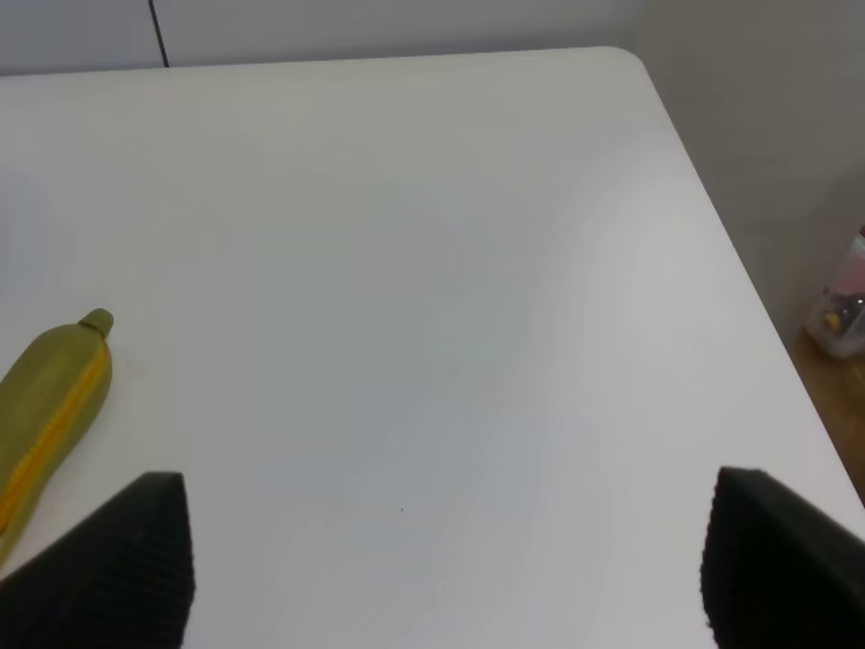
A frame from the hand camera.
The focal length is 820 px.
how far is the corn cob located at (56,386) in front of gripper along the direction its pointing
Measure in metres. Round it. Still 0.30 m.
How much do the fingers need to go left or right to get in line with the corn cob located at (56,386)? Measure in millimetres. Just about 192 mm to the left.
